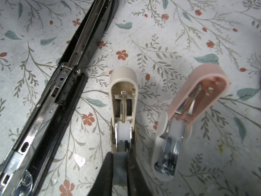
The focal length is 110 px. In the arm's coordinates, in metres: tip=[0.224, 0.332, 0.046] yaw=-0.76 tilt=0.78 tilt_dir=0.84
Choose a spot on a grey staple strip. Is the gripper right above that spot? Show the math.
Grey staple strip: pixel (119, 169)
Where the gripper would land: (119, 158)
Error right in the image ≈ 0.001 m
Error up in the image ≈ -0.004 m
Image right, in the arm's axes = (cos(yaw), sin(yaw)) = (cos(-0.76), sin(-0.76)) = (0.725, -0.689)
Image up, in the arm's axes = (-sin(yaw), cos(yaw)) = (0.689, 0.725)
Move = error right × image right + error up × image up = 0.001 × (0.725, -0.689) + (-0.004) × (0.689, 0.725) = (-0.002, -0.004) m
Target = tip + move = (0.224, 0.332) + (-0.002, -0.004) = (0.222, 0.328) m
Distance to move = √((-0.002)² + (-0.004)²) = 0.004 m
Lined up (within 0.02 m)? 0.004 < 0.02, so yes
